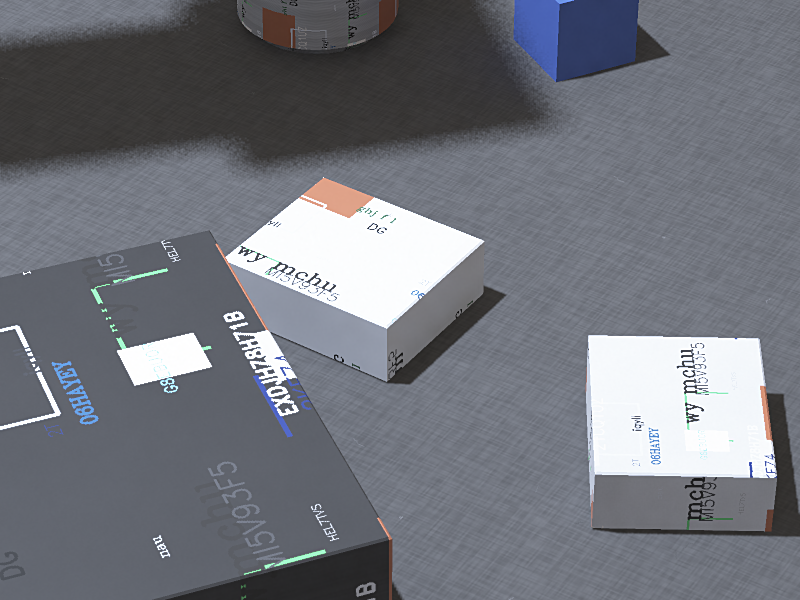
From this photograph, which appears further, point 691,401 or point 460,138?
point 460,138

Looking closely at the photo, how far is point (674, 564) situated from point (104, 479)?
0.726ft

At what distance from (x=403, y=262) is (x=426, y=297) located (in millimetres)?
23

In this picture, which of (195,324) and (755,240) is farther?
(755,240)

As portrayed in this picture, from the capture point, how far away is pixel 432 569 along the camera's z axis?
41.50 inches

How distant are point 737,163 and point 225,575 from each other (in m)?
0.411

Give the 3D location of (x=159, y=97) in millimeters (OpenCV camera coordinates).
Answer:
(-114, -96, 1315)

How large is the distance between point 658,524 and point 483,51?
35.2 cm

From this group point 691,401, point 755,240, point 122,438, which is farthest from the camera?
point 755,240

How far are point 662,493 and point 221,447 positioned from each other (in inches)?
6.80

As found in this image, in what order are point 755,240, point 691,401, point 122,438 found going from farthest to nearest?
1. point 755,240
2. point 691,401
3. point 122,438

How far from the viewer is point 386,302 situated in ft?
3.737

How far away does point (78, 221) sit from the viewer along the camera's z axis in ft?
4.049

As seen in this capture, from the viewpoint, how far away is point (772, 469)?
1057mm

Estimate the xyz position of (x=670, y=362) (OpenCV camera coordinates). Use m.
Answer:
(0.108, 0.025, 1.109)

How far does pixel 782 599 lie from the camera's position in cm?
104.1

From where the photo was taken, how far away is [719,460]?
1.061 meters

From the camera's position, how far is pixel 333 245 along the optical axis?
1.170 metres

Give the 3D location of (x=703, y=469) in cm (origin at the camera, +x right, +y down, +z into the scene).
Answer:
(11.5, 6.4, 105.7)

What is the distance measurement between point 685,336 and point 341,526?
0.802ft

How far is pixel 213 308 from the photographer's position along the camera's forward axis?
42.55 inches

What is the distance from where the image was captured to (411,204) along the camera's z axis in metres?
1.245
